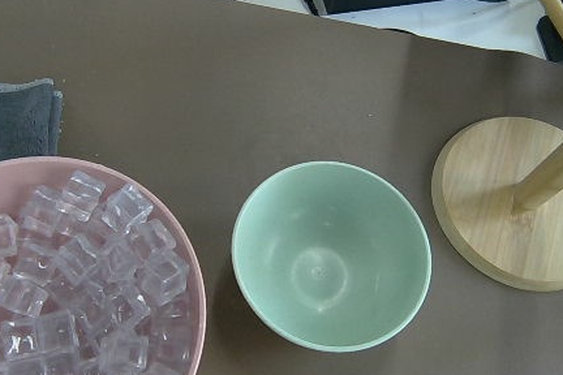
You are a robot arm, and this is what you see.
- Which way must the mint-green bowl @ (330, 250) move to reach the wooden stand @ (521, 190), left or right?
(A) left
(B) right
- B
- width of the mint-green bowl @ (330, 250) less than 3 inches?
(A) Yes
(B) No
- B
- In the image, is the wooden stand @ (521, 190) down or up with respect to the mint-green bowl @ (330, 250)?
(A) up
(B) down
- A
